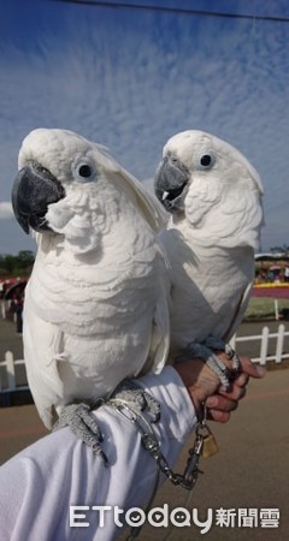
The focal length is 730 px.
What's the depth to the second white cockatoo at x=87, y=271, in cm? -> 86.3
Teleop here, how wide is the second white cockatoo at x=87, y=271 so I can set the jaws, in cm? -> 16.0
